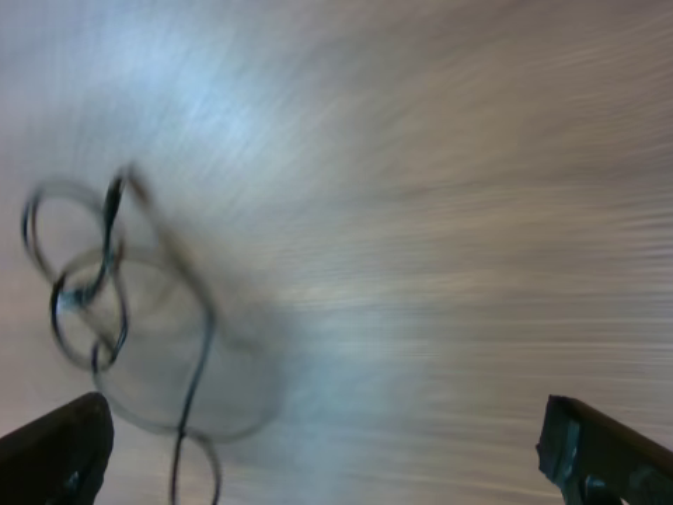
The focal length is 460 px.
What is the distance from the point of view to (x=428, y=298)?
0.206m

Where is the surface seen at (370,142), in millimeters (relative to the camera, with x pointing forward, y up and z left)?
(184, 44, -14)

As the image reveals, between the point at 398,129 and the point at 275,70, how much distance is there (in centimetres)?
5.6

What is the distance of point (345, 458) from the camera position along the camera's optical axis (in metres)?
0.275

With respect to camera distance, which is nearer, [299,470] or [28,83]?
[28,83]

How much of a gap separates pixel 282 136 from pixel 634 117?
0.427ft

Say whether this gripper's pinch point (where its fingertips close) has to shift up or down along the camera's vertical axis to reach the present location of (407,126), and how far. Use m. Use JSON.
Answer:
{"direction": "up", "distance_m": 0.083}

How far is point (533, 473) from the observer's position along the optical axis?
0.752 ft

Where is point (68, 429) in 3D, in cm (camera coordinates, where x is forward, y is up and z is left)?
(7.8, -3.1, 4.7)

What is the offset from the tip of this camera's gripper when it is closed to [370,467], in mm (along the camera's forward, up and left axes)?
(176, -94, -21)

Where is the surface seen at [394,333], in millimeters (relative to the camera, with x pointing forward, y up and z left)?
(221, -39, -28)

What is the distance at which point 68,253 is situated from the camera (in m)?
0.282

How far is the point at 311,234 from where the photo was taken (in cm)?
21.2

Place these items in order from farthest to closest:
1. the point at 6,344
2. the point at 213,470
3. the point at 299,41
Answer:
the point at 6,344, the point at 213,470, the point at 299,41

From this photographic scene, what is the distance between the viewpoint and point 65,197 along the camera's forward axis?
26.0 cm

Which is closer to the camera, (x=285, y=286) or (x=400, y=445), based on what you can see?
(x=285, y=286)

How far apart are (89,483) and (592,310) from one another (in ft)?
0.588

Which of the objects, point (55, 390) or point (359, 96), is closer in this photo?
point (359, 96)

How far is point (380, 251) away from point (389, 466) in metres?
0.139

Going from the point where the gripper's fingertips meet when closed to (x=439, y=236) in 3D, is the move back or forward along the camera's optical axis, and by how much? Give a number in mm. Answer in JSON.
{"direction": "forward", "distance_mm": 96}

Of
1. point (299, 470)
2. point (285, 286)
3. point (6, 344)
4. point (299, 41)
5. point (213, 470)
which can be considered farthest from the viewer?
point (6, 344)

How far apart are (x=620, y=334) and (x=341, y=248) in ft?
0.395

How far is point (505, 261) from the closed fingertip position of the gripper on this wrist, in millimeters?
119

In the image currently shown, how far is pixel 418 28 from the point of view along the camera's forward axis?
0.524ft

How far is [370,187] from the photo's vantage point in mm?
192

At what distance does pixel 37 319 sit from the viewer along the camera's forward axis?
327 millimetres

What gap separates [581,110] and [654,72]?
0.072ft
